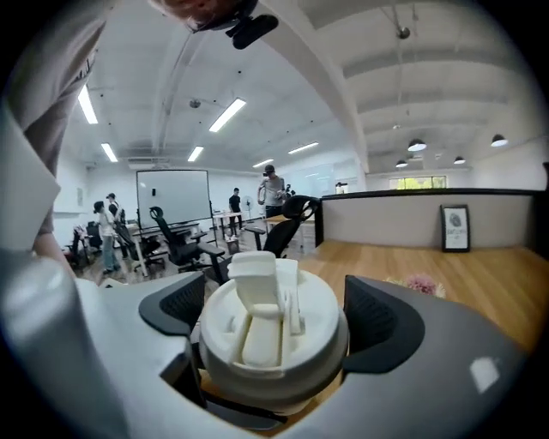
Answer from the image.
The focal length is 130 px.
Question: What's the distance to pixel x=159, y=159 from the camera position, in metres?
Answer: ~3.603 m

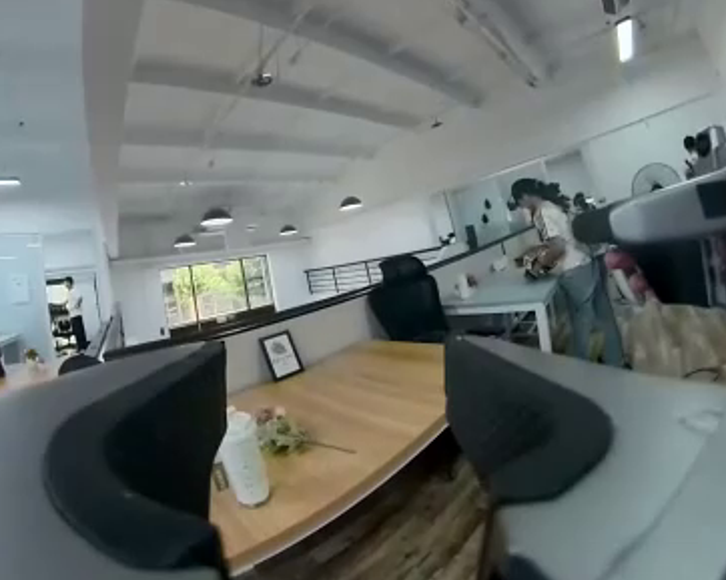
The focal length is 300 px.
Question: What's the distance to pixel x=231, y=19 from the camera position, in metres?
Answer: ~2.033 m

